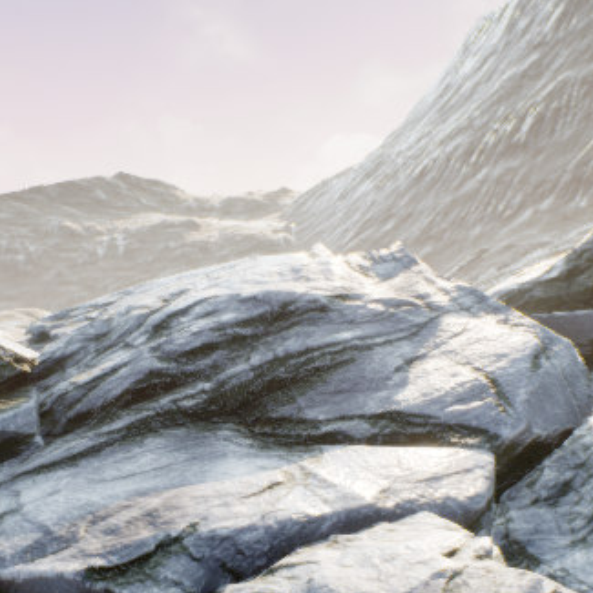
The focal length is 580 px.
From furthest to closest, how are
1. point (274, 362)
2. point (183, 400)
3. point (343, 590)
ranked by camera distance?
point (274, 362)
point (183, 400)
point (343, 590)

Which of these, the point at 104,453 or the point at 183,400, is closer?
the point at 104,453

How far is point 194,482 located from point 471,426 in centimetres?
557

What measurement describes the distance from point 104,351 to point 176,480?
263 inches

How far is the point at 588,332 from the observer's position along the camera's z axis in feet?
60.8

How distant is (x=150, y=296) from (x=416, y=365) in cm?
956

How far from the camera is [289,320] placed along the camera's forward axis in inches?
620

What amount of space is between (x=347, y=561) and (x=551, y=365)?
8363 mm

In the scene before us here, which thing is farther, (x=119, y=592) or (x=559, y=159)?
(x=559, y=159)

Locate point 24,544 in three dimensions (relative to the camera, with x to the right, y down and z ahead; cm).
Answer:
(-471, 431, 911)

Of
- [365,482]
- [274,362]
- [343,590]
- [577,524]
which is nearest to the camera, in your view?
[343,590]

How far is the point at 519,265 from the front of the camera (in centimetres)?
6442

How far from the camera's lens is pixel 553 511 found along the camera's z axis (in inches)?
455

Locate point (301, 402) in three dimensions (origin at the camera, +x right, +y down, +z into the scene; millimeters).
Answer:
(80, 2553, 13598)

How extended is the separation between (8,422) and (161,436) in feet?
12.6

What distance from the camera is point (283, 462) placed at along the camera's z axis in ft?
37.2

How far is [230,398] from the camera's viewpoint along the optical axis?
1377cm

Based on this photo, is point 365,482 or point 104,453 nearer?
point 365,482

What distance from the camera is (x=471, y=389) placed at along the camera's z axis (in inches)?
511

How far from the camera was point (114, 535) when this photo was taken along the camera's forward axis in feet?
29.0

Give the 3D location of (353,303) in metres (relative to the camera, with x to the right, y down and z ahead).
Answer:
(1.46, 0.33, 16.51)

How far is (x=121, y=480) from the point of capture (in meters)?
11.0

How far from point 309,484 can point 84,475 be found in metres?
4.88
